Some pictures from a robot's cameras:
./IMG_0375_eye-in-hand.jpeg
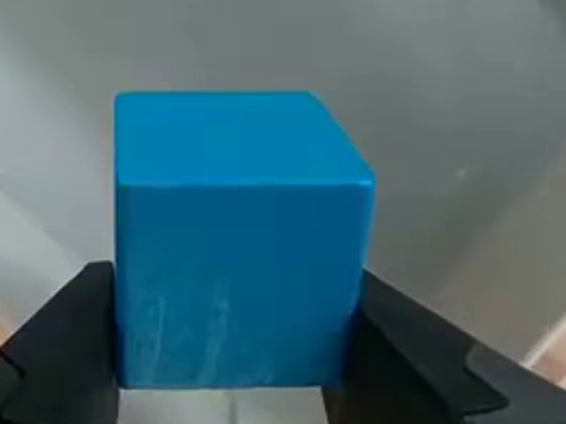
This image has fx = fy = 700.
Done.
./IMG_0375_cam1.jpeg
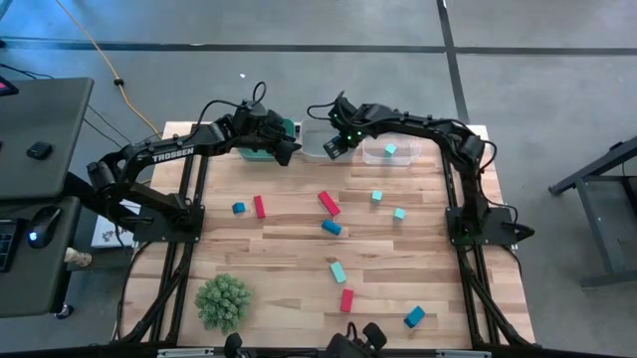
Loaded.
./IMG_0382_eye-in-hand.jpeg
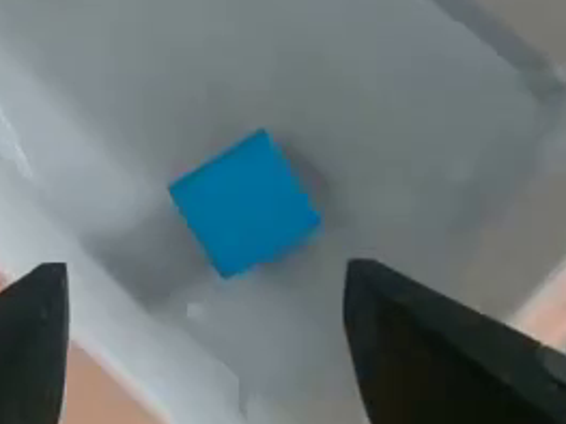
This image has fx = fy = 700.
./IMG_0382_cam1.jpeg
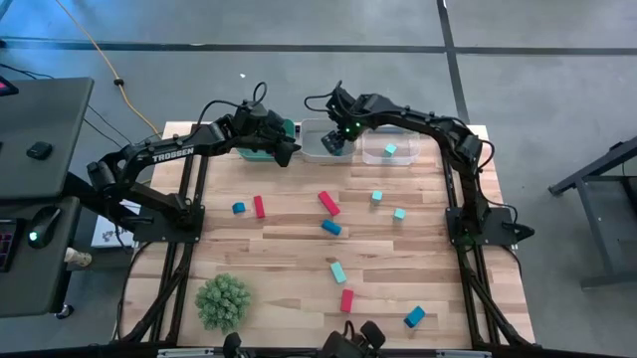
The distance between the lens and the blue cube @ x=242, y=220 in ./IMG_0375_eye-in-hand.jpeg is 3.1 in.
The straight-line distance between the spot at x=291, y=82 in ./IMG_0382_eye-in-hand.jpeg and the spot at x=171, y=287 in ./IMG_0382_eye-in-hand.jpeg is 2.9 in.
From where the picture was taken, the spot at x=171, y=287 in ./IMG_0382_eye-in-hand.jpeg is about 8.5 in away.
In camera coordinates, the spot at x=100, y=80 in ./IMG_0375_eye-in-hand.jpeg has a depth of 7.1 in.
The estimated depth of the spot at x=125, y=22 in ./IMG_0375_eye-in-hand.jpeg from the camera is 7.1 in.
